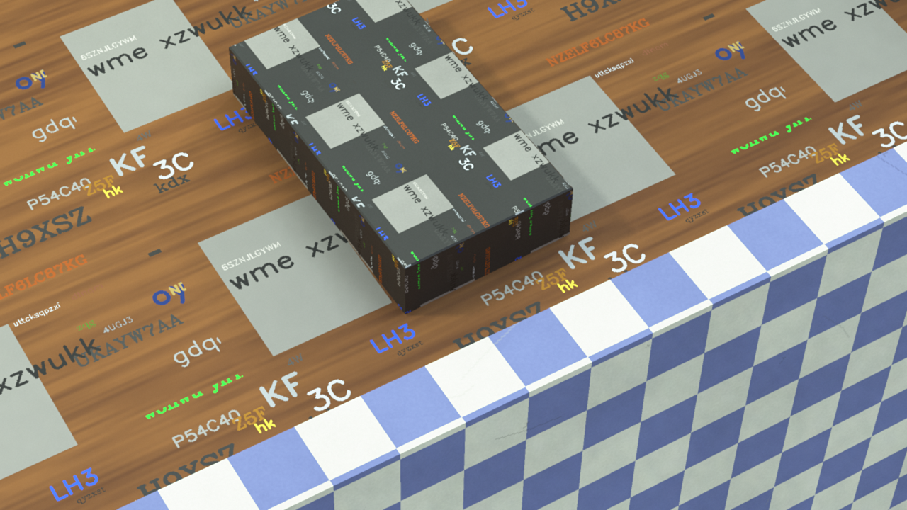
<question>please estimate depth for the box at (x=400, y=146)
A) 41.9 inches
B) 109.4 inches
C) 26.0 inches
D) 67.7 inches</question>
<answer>A) 41.9 inches</answer>
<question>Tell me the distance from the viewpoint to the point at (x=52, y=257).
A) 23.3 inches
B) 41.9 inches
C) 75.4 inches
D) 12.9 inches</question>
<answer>B) 41.9 inches</answer>
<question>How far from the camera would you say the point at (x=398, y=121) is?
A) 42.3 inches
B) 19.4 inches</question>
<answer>A) 42.3 inches</answer>
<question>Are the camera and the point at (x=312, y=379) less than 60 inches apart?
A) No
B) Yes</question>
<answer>B) Yes</answer>
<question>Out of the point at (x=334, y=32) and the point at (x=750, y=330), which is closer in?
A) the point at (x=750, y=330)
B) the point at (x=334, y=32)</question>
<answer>A) the point at (x=750, y=330)</answer>
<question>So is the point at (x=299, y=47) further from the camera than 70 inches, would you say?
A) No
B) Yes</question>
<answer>A) No</answer>
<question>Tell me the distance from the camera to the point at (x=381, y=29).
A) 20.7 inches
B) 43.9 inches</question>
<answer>B) 43.9 inches</answer>
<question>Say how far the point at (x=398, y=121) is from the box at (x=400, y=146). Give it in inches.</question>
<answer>0.6 inches</answer>
